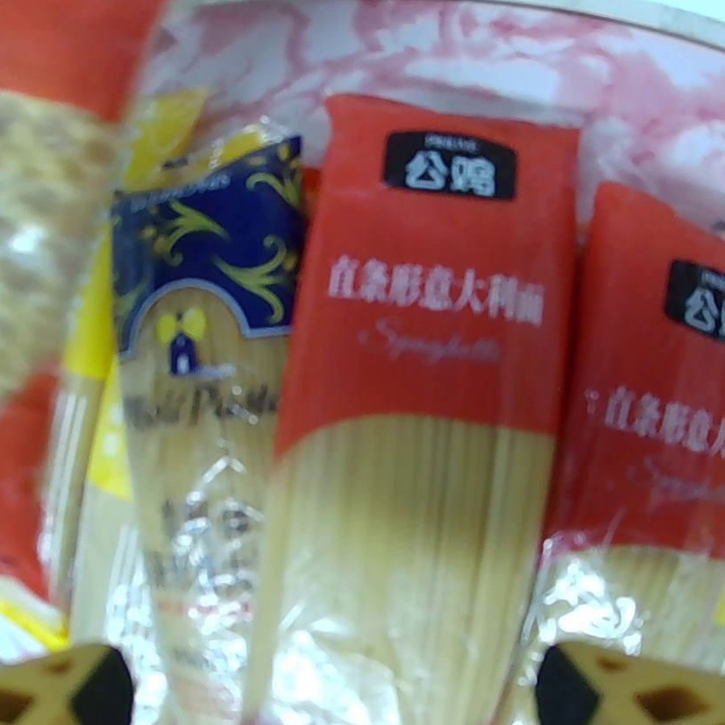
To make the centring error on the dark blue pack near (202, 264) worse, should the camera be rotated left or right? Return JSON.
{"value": "right"}

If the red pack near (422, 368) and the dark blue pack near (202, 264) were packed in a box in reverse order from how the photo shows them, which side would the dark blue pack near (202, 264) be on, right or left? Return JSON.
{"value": "right"}

